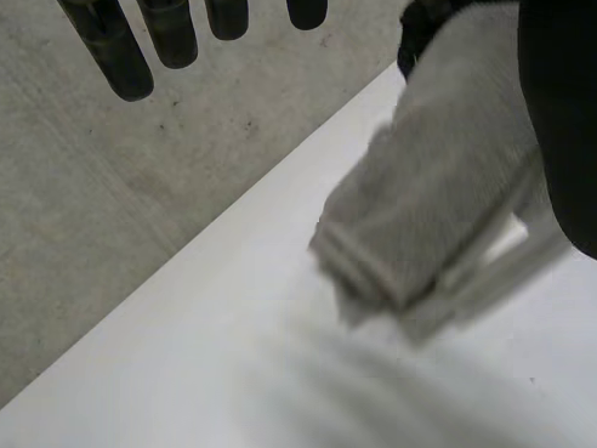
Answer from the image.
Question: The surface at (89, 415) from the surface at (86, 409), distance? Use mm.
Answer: 13 mm

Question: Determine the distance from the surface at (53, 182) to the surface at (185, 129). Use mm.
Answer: 187 mm

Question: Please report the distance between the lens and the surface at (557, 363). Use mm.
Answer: 214 mm

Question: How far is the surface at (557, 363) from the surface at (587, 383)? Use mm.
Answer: 16 mm

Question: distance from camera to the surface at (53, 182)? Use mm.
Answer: 618 mm

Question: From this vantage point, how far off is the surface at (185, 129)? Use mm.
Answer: 696 mm

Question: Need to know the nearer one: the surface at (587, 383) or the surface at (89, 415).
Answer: The surface at (587, 383)

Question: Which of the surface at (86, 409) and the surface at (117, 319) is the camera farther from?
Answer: The surface at (117, 319)

